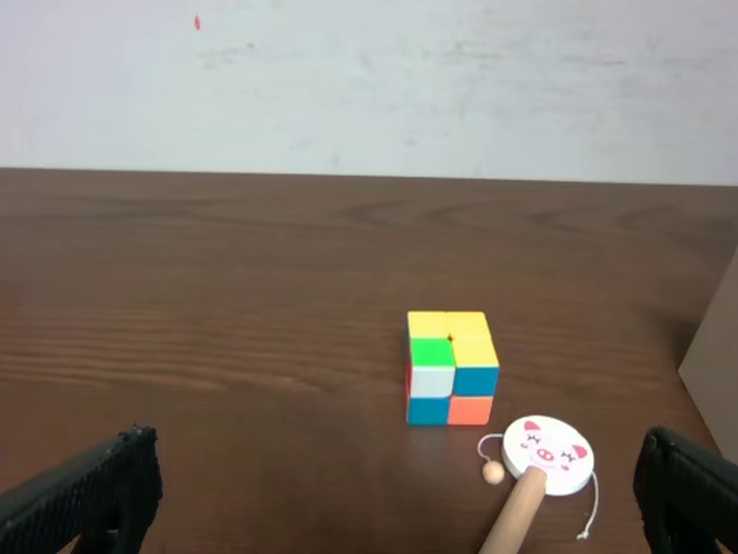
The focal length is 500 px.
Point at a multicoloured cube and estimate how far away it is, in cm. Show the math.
Position in the image: (454, 368)
Edges: (452, 313), (452, 423)
Size in the image = 423 − 313 = 110 px
Actual size ≈ 6.7 cm
Depth = focal length × actual size / size in the image = 500 × 6.7 / 110 = 30.5 cm
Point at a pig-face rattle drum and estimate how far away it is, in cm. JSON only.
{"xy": [546, 448], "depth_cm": 28.1}
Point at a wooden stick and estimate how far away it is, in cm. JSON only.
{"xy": [512, 523], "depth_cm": 24.3}
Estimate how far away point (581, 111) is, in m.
0.573
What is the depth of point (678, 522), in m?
0.086
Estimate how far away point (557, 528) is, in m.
0.254
